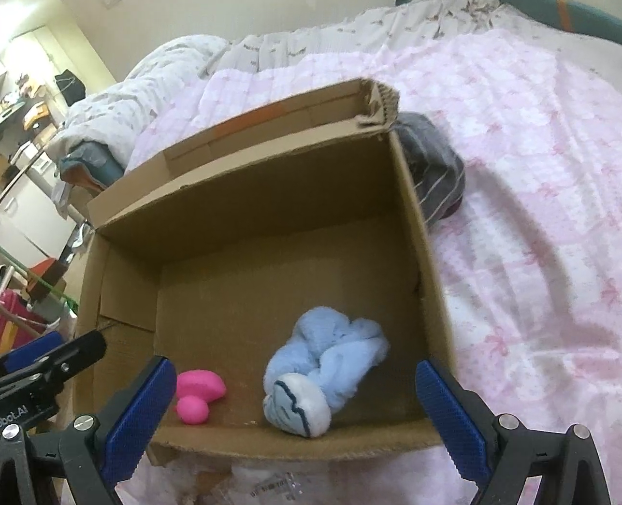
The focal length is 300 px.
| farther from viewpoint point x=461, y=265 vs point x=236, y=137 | point x=236, y=137 |
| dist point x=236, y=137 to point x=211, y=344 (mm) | 255 |
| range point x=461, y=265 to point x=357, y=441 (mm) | 180 |
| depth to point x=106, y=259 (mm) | 243 |
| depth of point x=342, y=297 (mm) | 245 |
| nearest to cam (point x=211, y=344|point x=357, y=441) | point x=357, y=441 |
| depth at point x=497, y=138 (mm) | 306 |
